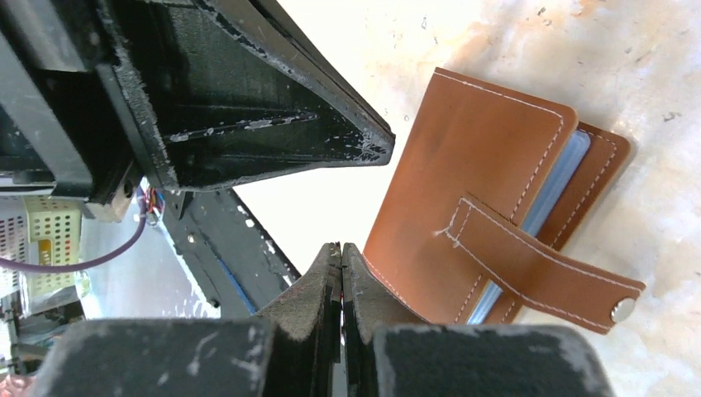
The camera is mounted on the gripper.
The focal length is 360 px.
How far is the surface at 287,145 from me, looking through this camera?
13.2 centimeters, roughly.
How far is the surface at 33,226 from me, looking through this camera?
67.7 centimeters, roughly.
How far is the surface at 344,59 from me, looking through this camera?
21.3 centimeters, roughly.
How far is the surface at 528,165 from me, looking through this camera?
12.0 centimeters, roughly.
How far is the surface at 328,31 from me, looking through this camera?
22.0 centimeters, roughly.
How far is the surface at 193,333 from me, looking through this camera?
3.3 centimeters, roughly.
